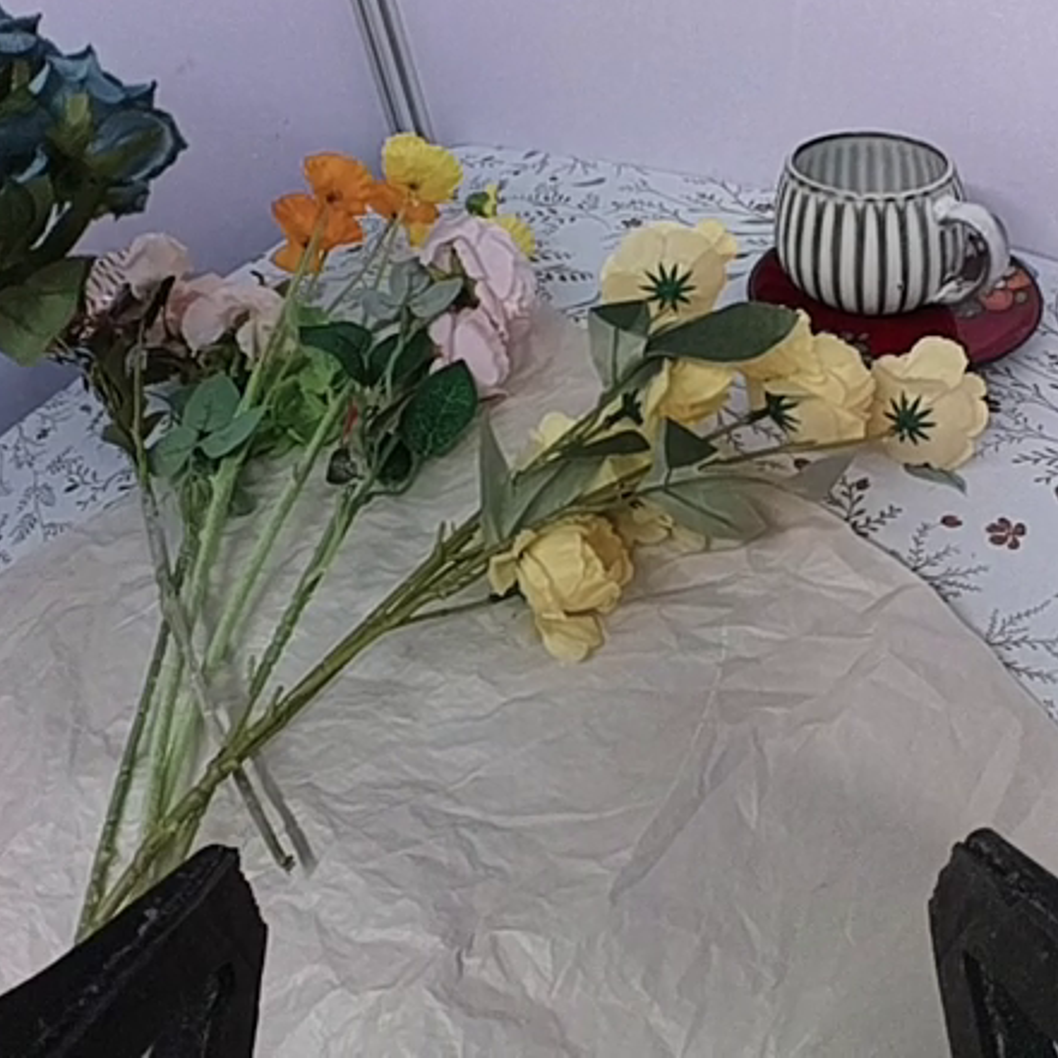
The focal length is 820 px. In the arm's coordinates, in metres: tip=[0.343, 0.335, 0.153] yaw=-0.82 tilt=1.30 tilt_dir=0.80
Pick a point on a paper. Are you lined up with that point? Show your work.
Paper: at (675, 843)
Spot straight below the gripper: (691, 1049)
Error right in the picture ≈ -0.001 m
Error up in the picture ≈ 0.065 m
Picture right, in the arm's axes = (cos(yaw), sin(yaw)) = (cos(-0.82), sin(-0.82)) = (0.682, -0.731)
Picture up, in the arm's axes = (-sin(yaw), cos(yaw)) = (0.731, 0.682)
Move = error right × picture right + error up × picture up = -0.001 × (0.682, -0.731) + 0.065 × (0.731, 0.682) = (0.047, 0.045) m
Target = tip + move = (0.343, 0.335) + (0.047, 0.045) = (0.390, 0.380) m
Distance to move = √(0.047² + 0.045²) = 0.065 m
Lined up (within 0.02 m)? 0.065 ≥ 0.02, so no
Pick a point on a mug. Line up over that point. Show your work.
Mug: at (874, 217)
Spot straight below the gripper: (691, 1049)
Error right in the picture ≈ 0.122 m
Error up in the picture ≈ 0.304 m
Picture right, in the arm's axes = (cos(yaw), sin(yaw)) = (cos(-0.82), sin(-0.82)) = (0.682, -0.731)
Picture up, in the arm's axes = (-sin(yaw), cos(yaw)) = (0.731, 0.682)
Move = error right × picture right + error up × picture up = 0.122 × (0.682, -0.731) + 0.304 × (0.731, 0.682) = (0.305, 0.118) m
Target = tip + move = (0.343, 0.335) + (0.305, 0.118) = (0.648, 0.453) m
Distance to move = √(0.305² + 0.118²) = 0.327 m
Lined up before the move (within 0.02 m)? 0.327 ≥ 0.02, so no
